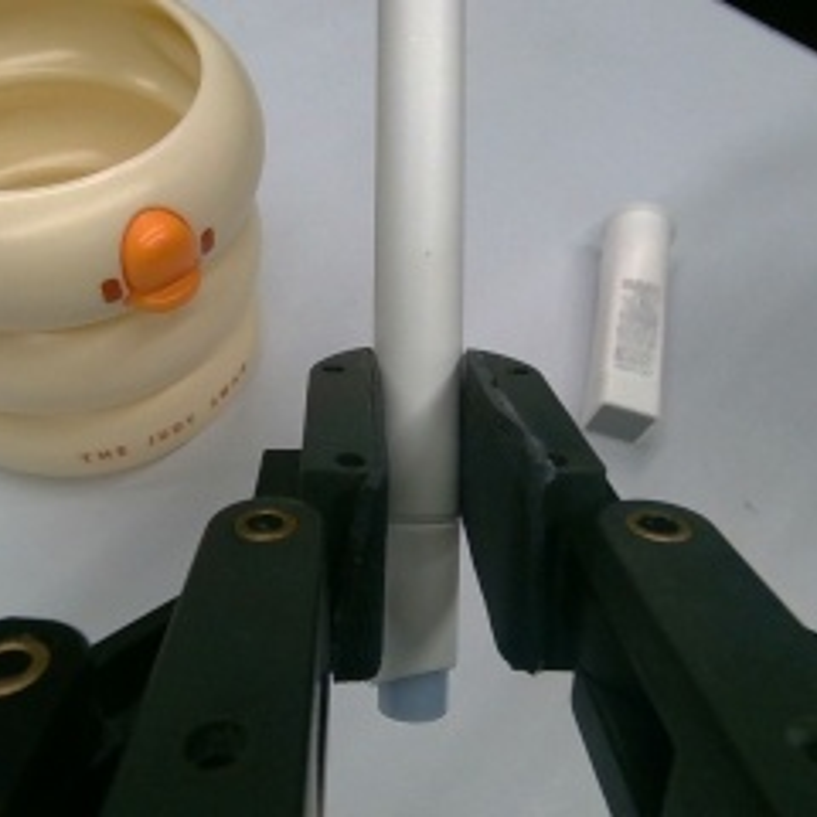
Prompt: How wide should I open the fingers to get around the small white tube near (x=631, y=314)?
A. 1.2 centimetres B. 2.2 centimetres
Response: B

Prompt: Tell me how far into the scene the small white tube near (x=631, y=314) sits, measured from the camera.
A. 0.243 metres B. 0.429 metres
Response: A

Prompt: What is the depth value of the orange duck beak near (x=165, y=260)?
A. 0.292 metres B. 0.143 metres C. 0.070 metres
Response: B

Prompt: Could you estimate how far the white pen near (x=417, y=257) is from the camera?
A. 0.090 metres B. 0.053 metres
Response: A

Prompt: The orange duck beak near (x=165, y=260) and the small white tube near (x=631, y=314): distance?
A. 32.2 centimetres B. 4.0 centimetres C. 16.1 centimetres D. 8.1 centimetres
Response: C

